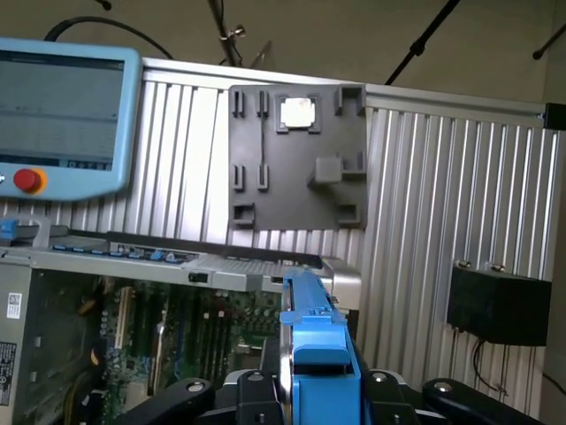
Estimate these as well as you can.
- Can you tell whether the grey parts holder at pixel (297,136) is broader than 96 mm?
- Yes.
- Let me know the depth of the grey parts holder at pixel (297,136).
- Roughly 52.2 cm.
